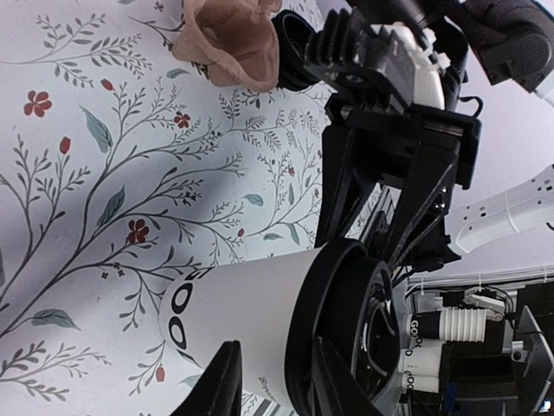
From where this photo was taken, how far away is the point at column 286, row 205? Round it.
Estimated at 30 centimetres.

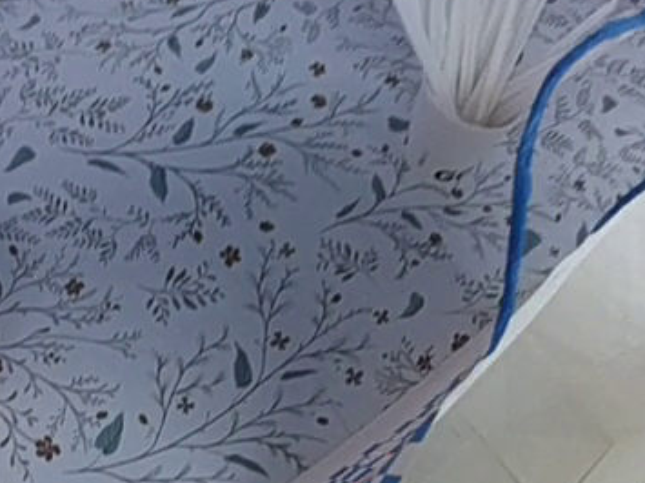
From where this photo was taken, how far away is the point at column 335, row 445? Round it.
Estimated at 44 centimetres.

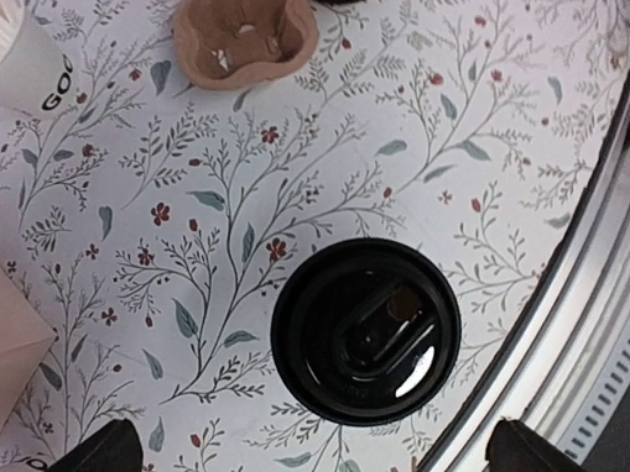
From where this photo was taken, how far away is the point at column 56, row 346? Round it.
Estimated at 30 centimetres.

